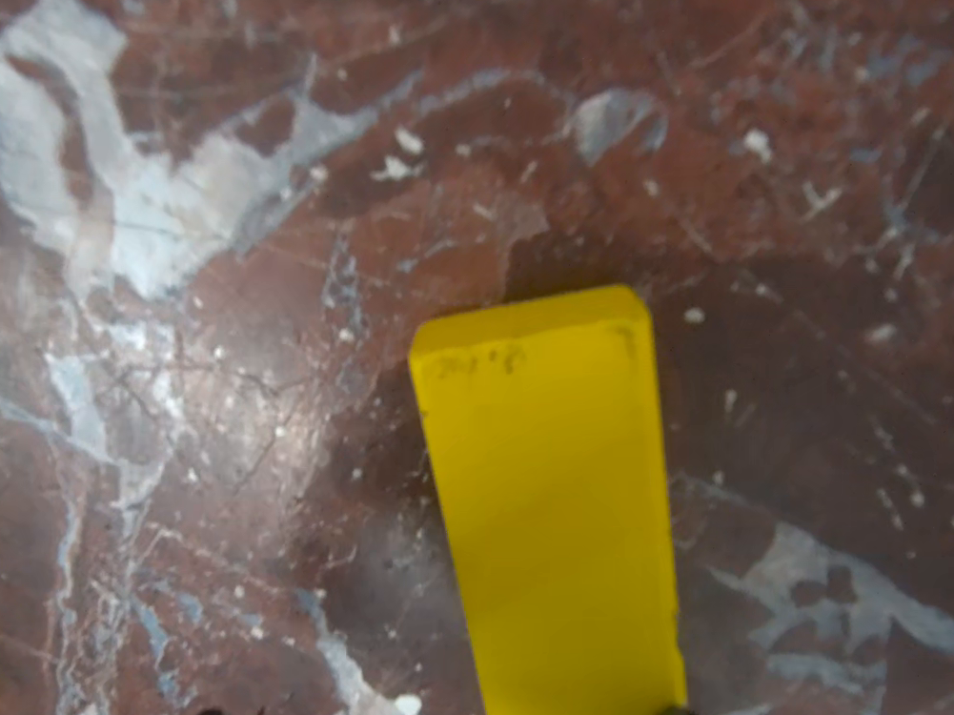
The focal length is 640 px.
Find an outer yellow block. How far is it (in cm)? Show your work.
Location: (557, 568)
Edge pixels: (466, 617), (676, 576)
Span in pixels = sqrt((676 - 466)^2 + (617 - 576)^2) = 214 px
Physical span ≈ 3.0 cm
Depth = focal length * physical span / span in pixels = 640 * 3.0 / 214 = 9.0 cm
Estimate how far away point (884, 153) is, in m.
0.08
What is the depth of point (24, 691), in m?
0.12
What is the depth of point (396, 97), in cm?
8.5
